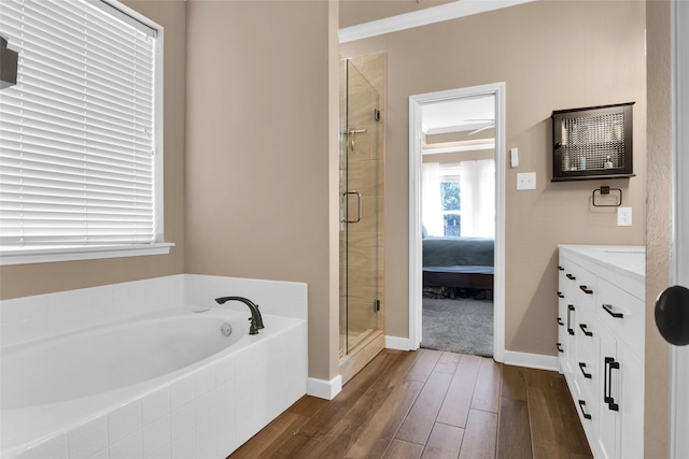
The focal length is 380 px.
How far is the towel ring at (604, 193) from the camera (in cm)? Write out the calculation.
Endpoints: (591, 196), (622, 196)
True size ≈ 21.1 cm
Size in pixels = 622 − 591 = 31 px
Distance from the camera = focal length × true size / size in pixels = 380 × 21.1 / 31 = 258.6 cm
